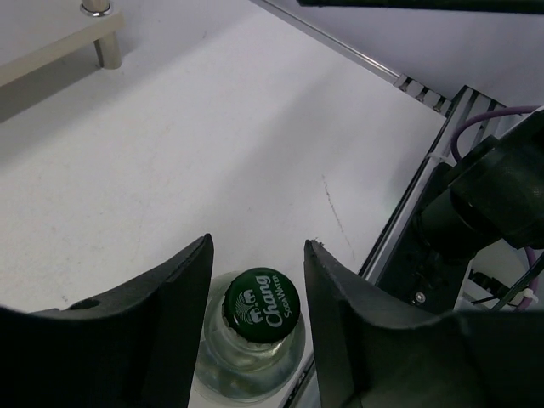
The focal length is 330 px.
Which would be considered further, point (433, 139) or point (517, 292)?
point (433, 139)

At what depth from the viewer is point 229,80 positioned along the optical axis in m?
0.415

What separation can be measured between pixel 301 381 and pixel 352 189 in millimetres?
199

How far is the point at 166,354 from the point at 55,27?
0.351 meters

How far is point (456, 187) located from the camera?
0.827 ft

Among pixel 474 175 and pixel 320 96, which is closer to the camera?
pixel 474 175

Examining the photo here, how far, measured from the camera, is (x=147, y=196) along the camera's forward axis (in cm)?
31.2

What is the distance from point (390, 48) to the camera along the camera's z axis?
0.527 meters

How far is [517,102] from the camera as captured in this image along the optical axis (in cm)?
48.3

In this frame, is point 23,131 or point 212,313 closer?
point 212,313

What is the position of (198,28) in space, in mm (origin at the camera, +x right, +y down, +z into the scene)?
(-99, -245, 454)

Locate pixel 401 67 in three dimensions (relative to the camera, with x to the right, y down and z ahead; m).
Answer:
(0.212, -0.225, 0.535)

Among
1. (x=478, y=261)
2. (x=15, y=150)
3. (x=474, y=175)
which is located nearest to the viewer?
(x=474, y=175)

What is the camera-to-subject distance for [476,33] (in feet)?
1.489

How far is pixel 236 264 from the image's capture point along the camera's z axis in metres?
0.296

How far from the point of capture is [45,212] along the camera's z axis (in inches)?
11.21

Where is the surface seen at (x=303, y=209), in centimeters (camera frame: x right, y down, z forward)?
(3.4, 0.3, 34.0)

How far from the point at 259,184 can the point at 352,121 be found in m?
0.162

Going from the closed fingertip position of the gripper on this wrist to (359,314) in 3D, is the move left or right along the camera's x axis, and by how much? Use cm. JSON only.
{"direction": "right", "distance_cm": 2.3}

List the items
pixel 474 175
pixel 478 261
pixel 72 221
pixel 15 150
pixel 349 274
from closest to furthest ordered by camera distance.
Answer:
pixel 349 274 < pixel 474 175 < pixel 72 221 < pixel 15 150 < pixel 478 261

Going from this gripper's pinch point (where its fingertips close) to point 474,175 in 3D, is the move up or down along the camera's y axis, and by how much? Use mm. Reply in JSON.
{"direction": "up", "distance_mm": 40}

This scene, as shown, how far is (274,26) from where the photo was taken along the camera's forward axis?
49.3 centimetres

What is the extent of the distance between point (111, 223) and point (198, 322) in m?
0.205

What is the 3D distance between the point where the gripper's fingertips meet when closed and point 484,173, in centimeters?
18.1

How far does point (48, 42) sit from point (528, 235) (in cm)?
42.1

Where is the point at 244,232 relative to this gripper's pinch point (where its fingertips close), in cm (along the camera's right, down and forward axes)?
(-1.9, 0.7, 16.4)

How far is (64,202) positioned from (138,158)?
78mm
